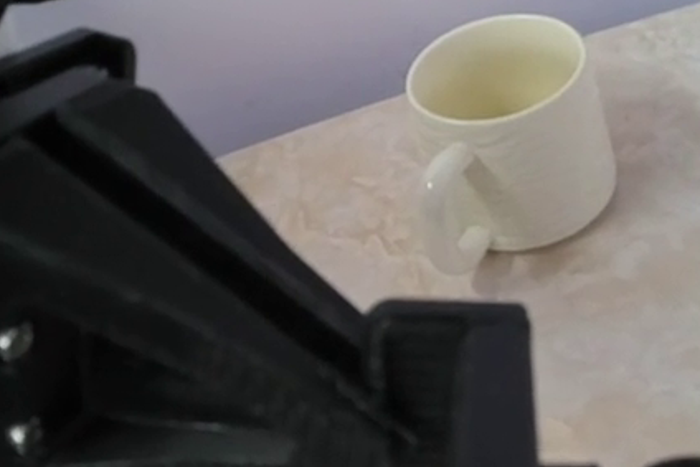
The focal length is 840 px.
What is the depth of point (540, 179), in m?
0.40
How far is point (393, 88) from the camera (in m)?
0.60
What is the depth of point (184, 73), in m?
0.58
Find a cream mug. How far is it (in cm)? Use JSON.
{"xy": [509, 119], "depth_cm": 37.5}
